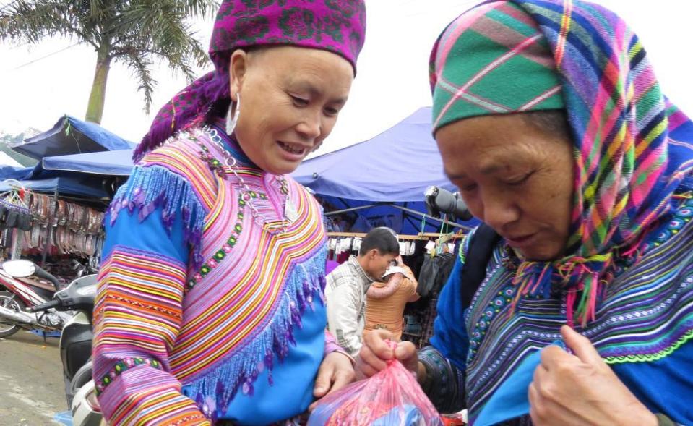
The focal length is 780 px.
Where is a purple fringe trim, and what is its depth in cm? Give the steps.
Position in the image: (264, 338)
Opposite edges: (208, 399), (326, 250)
Size in pixels = √((326 − 208)² + (399 − 250)²) = 190 px
Real size ≈ 29.6 cm
Distance from the camera = focal length × real size ÷ size in pixels = 780 × 29.6 ÷ 190 = 121.5 cm
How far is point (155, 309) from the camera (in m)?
1.12
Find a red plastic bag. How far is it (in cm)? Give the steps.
Position in the image: (379, 402)
Opposite edges: (311, 414), (426, 398)
Size in pixels = √((426 − 311)² + (414 − 398)²) = 116 px
Real size ≈ 19.0 cm
Distance from the camera = focal length × real size ÷ size in pixels = 780 × 19.0 ÷ 116 = 127.8 cm
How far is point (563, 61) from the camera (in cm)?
105.6
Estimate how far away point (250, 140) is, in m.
1.29
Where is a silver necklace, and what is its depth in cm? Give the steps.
Position in the image: (249, 192)
Opposite edges: (203, 127), (287, 228)
Size in pixels = √((287 − 203)² + (228 − 127)²) = 131 px
Real size ≈ 22.0 cm
Distance from the camera = focal length × real size ÷ size in pixels = 780 × 22.0 ÷ 131 = 131.0 cm
